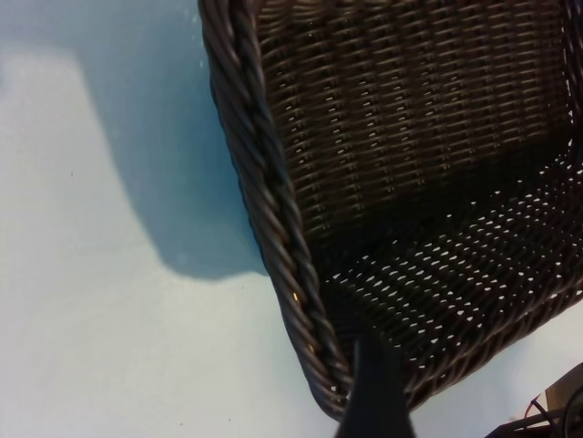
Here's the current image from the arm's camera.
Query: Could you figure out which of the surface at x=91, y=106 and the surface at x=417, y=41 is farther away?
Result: The surface at x=417, y=41
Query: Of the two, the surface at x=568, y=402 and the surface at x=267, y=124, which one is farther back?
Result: The surface at x=568, y=402
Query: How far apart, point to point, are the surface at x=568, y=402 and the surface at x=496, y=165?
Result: 30.8 centimeters
